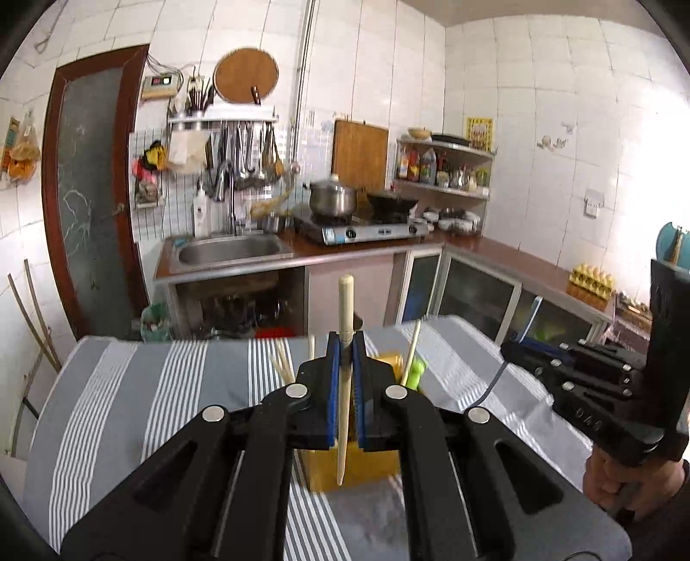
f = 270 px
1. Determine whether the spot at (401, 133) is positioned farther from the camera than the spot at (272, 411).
yep
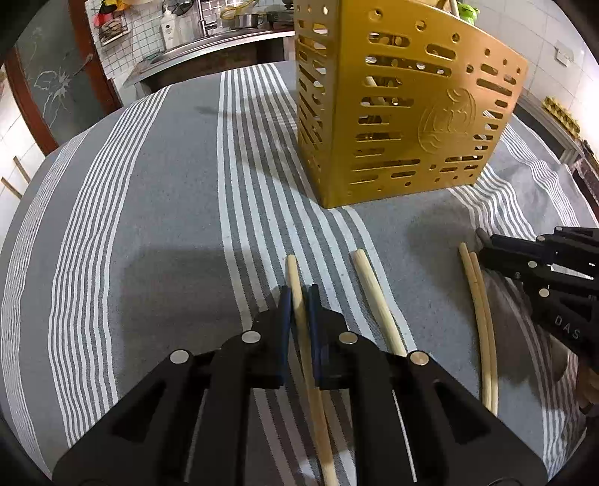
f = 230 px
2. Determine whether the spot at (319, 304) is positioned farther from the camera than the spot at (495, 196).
nope
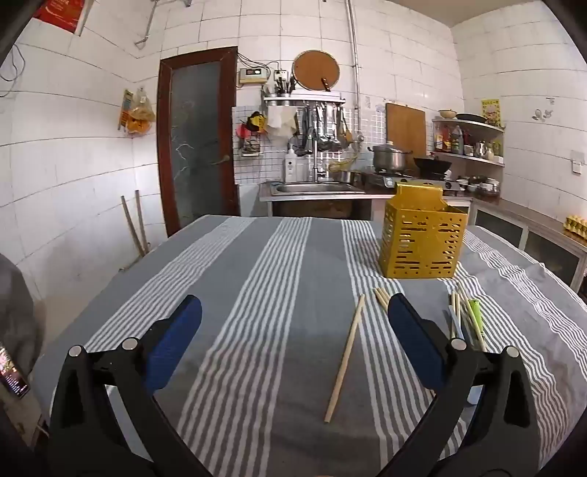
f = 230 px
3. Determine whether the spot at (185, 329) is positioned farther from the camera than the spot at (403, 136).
nope
